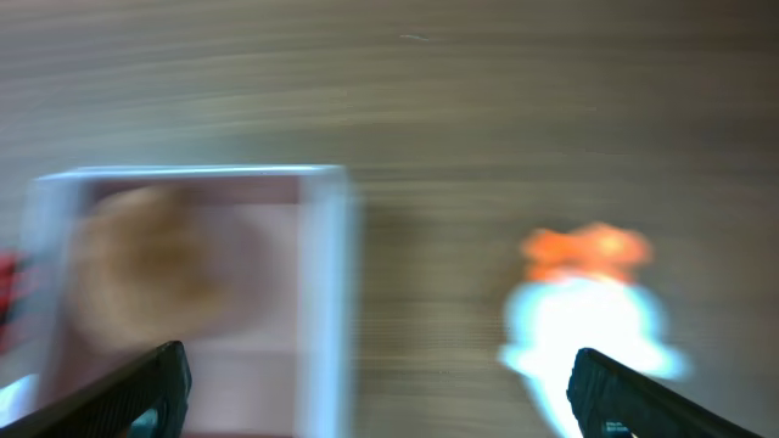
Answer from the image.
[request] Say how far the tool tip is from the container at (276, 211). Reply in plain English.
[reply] Looks like 10.5 inches.
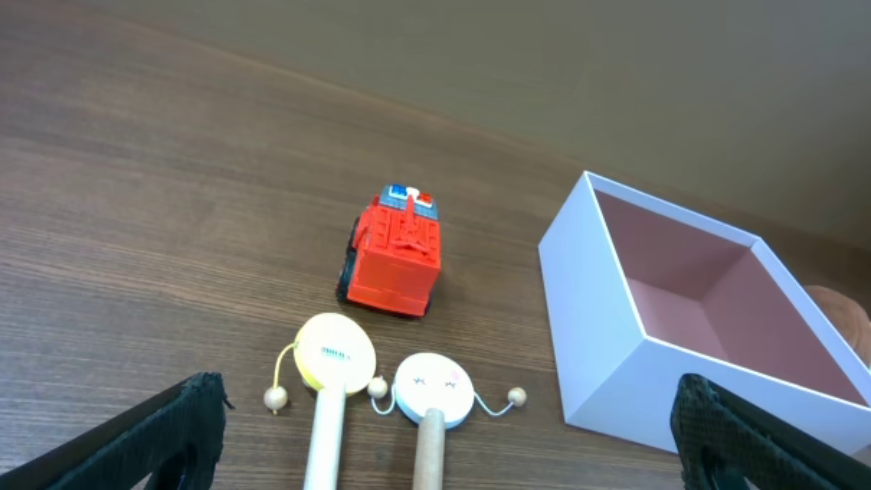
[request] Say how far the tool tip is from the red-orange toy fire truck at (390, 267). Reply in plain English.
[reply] Looks like 7.3 inches.
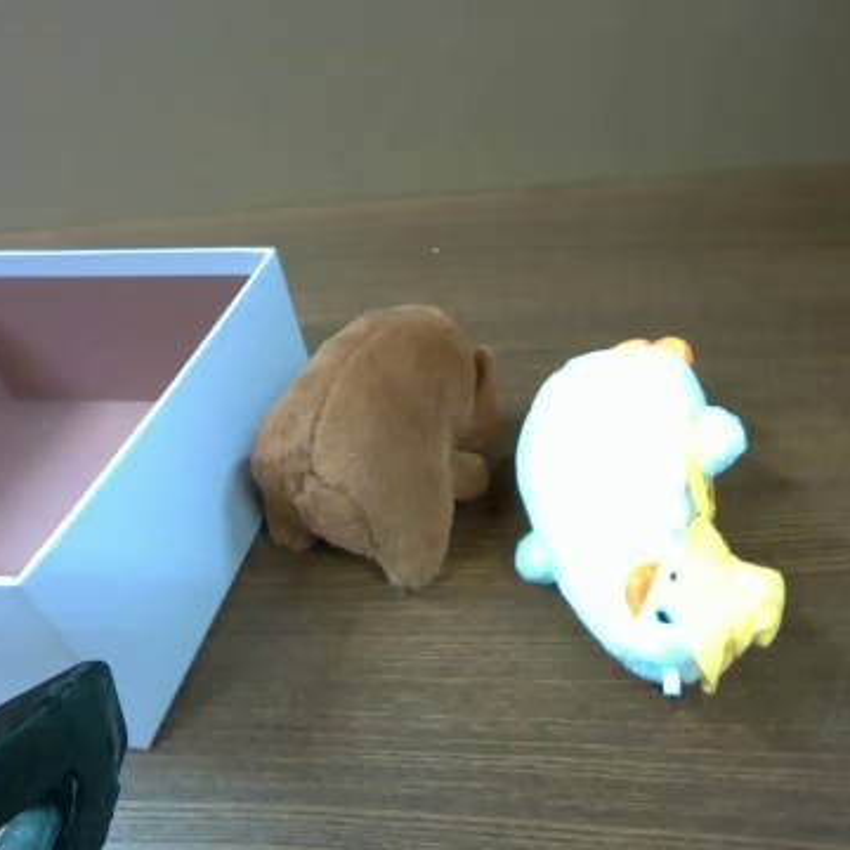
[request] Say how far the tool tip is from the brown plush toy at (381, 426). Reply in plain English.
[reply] Looks like 7.4 inches.
